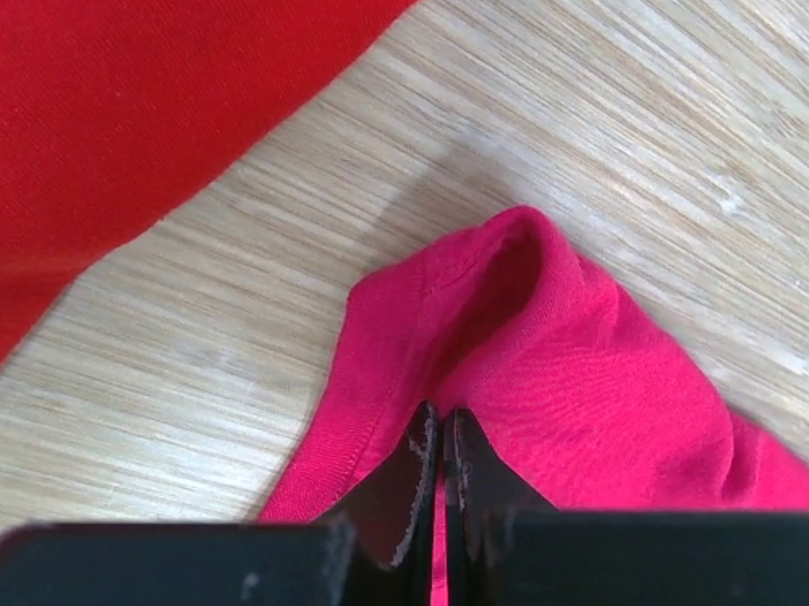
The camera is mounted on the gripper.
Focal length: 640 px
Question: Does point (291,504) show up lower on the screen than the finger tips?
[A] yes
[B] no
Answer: A

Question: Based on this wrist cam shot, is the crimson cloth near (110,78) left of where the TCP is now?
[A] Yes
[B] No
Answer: A

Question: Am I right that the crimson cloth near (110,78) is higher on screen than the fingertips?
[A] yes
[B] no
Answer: A

